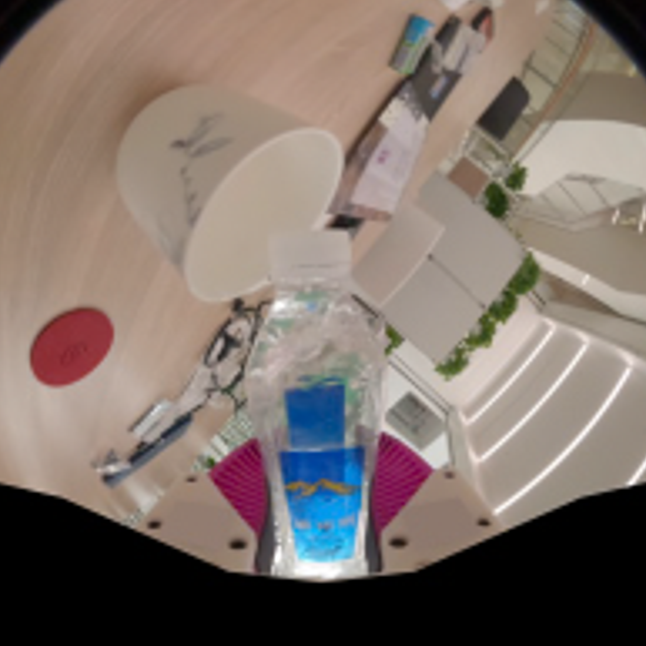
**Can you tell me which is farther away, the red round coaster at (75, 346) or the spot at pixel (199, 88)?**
the red round coaster at (75, 346)

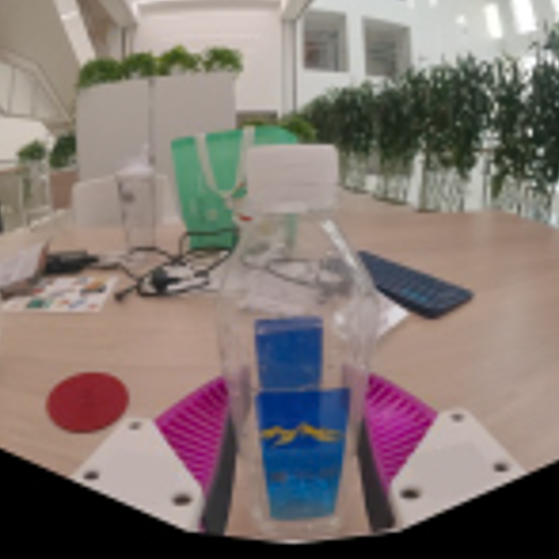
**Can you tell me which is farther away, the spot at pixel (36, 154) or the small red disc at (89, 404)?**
the spot at pixel (36, 154)

